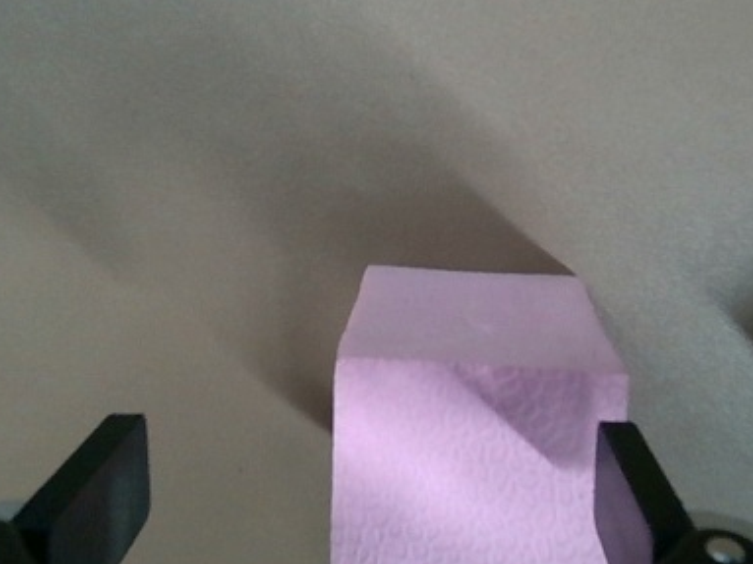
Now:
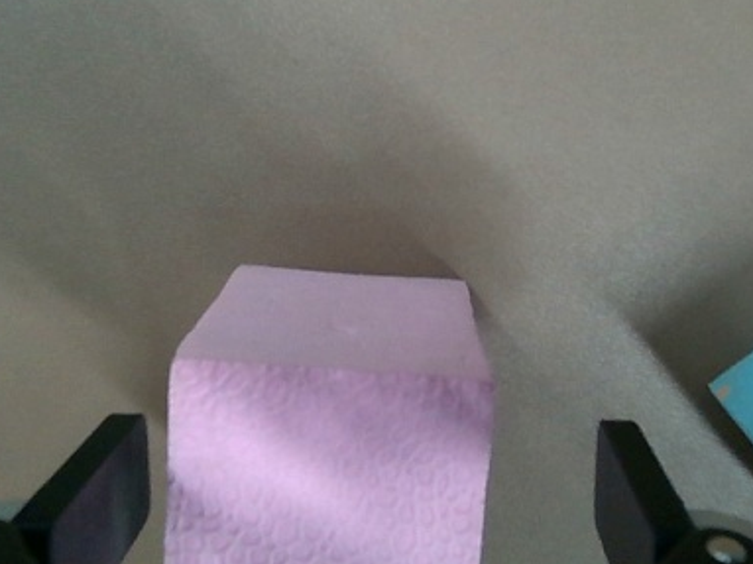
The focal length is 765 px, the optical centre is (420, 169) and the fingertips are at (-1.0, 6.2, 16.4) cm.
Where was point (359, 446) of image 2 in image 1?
[504, 434]
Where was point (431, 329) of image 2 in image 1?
[559, 324]
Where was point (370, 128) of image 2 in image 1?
[482, 136]
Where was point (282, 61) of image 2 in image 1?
[399, 77]
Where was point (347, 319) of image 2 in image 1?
[480, 316]
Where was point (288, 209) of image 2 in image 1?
[406, 212]
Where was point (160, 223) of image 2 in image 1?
[290, 227]
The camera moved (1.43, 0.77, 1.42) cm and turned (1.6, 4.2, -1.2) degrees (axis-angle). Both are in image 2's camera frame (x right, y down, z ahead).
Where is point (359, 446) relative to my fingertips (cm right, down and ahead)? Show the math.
Match in image 1: (504, 434)
Lens distortion: small
Without the rotation = (504, 434) rotated by (-1.6, -4.2, 1.2) degrees = (442, 458)
Parallax in x = 442 - 359 = 83 px
Pixels from centre = 442 - 420 = 22 px
Depth = (focal length · move right - pixels from centre · move ahead) / parallax = (765 · 1.43 - 22 · 1.42) / 83 = (1093.95 - 31.24) / 83 = 1062.71 / 83 = 12.8 cm
Right of the camera = (x - centre x) · depth / focal length = (359 - 420) · 12.8 / 765 = -1.0 cm
Down from the camera = (y - centre y) · depth / focal length = (446 - 169) · 12.8 / 765 = 4.6 cm
From the fingertips = (right, down, depth) - fingertips = (-1.0, 4.6, 12.8) - (-1.0, 6.2, 16.4) = (0.0, -1.6, -3.6) cm
If I closed now, would that point be between the fingertips? no
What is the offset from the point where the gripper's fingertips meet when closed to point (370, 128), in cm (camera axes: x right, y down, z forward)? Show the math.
Match in image 1: (482, 136)
Lens distortion: small
Without the rotation = (482, 136) rotated by (-1.6, -4.2, 1.2) degrees = (426, 158)
Parallax in x = 426 - 370 = 56 px
Pixels from centre = 426 - 420 = 6 px
Depth = (focal length · move right - pixels from centre · move ahead) / parallax = (765 · 1.43 - 6 · 1.42) / 56 = (1093.95 - 8.52) / 56 = 1085.43 / 56 = 19.4 cm
Right of the camera = (x - centre x) · depth / focal length = (370 - 420) · 19.4 / 765 = -1.3 cm
Down from the camera = (y - centre y) · depth / focal length = (128 - 169) · 19.4 / 765 = -1.0 cm
From the fingertips = (right, down, depth) - fingertips = (-1.3, -1.0, 19.4) - (-1.0, 6.2, 16.4) = (-0.3, -7.2, 3.0) cm
If I closed now, would that point be between the fingertips? no
